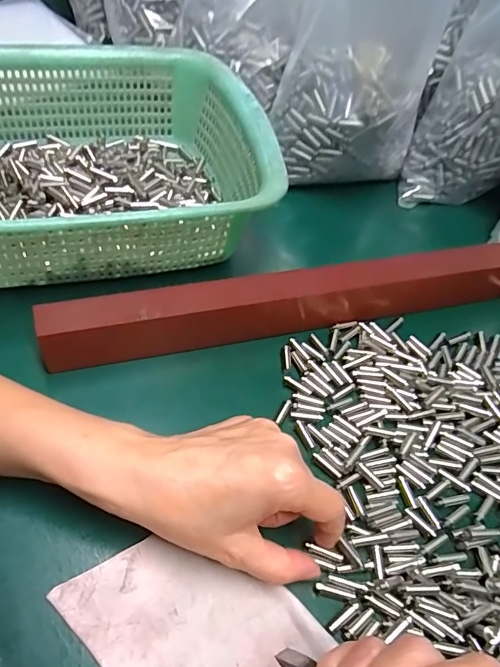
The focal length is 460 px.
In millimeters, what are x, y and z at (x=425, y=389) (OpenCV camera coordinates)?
(118, 44, 331)

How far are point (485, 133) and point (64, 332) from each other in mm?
394

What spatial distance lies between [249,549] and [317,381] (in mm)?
143

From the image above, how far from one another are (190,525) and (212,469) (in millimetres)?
28

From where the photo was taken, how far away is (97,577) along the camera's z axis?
0.208 metres

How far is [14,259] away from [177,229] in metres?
0.111

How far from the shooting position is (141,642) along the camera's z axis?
19.3 cm

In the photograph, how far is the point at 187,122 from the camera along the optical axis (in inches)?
19.03

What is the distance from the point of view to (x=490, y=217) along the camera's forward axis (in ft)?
1.643

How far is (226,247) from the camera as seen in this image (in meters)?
0.382

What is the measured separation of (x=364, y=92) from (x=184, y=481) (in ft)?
1.225

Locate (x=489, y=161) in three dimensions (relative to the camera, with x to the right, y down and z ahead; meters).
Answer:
(0.203, -0.139, 0.474)

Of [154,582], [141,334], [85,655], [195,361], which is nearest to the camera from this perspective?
[85,655]

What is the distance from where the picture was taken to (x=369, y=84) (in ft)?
1.471

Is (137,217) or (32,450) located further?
(137,217)

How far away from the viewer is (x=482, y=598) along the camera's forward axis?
0.762 feet

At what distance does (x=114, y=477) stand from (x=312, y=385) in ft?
0.529

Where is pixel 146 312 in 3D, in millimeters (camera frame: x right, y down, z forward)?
(-68, -9, 293)

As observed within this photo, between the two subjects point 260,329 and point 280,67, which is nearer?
point 260,329

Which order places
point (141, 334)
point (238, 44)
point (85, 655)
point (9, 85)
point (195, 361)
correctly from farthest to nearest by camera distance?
point (238, 44), point (9, 85), point (195, 361), point (141, 334), point (85, 655)

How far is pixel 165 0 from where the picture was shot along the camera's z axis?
0.548 m

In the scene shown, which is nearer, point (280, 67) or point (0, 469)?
point (0, 469)

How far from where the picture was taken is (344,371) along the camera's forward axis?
1.096ft
